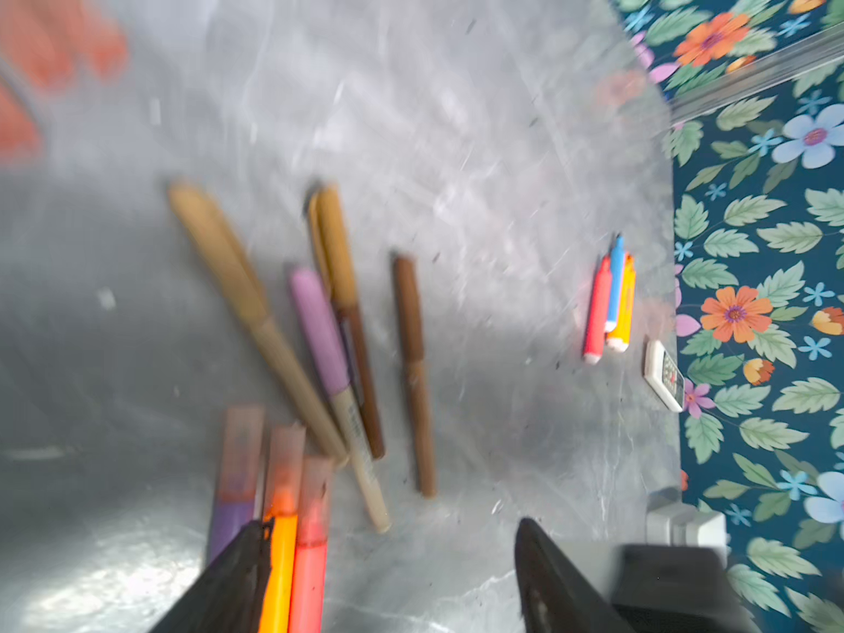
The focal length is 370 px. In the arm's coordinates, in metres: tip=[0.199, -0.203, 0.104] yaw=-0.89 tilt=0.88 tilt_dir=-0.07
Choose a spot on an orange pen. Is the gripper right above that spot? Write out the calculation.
Orange pen: at (289, 435)
Spot straight below the gripper: (262, 480)
Gap right in the image ≈ 0.013 m
Gap up in the image ≈ 0.016 m
Image right, in the arm's axes = (cos(yaw), sin(yaw)) = (cos(-0.89), sin(-0.89)) = (0.629, -0.777)
Image up, in the arm's axes = (-sin(yaw), cos(yaw)) = (0.777, 0.629)
Move = gap right × image right + gap up × image up = 0.013 × (0.629, -0.777) + 0.016 × (0.777, 0.629) = (0.021, 0.000) m
New position = tip + move = (0.199, -0.203) + (0.021, 0.000) = (0.220, -0.203) m
Distance to move = √(0.021² + 0.000²) = 0.021 m
Lined up (within 0.02 m)? 0.021 ≥ 0.02, so no
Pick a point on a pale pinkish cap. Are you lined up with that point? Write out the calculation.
Pale pinkish cap: at (308, 292)
Spot straight below the gripper: (262, 480)
Gap right in the image ≈ 0.017 m
Gap up in the image ≈ 0.079 m
Image right, in the arm's axes = (cos(yaw), sin(yaw)) = (cos(-0.89), sin(-0.89)) = (0.629, -0.777)
Image up, in the arm's axes = (-sin(yaw), cos(yaw)) = (0.777, 0.629)
Move = gap right × image right + gap up × image up = 0.017 × (0.629, -0.777) + 0.079 × (0.777, 0.629) = (0.072, 0.036) m
New position = tip + move = (0.199, -0.203) + (0.072, 0.036) = (0.271, -0.167) m
Distance to move = √(0.072² + 0.036²) = 0.080 m
Lined up (within 0.02 m)? 0.080 ≥ 0.02, so no
